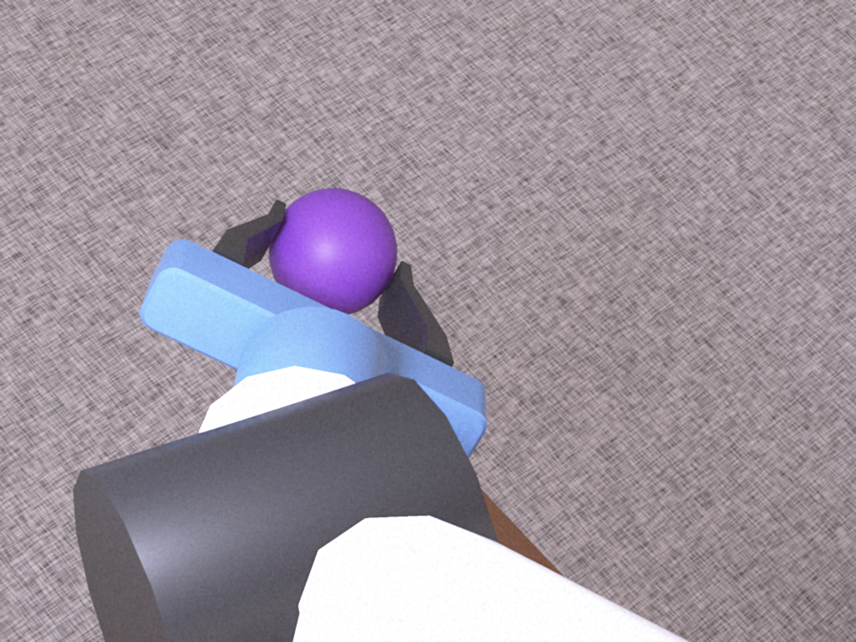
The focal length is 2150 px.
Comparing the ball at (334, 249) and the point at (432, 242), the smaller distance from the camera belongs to the ball at (334, 249).
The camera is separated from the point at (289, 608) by 65.7 centimeters.
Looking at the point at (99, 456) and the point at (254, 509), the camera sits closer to the point at (254, 509).
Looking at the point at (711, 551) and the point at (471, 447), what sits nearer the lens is the point at (471, 447).
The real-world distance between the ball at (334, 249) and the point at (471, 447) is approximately 11.9 centimeters.
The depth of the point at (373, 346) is 81.9 centimeters.
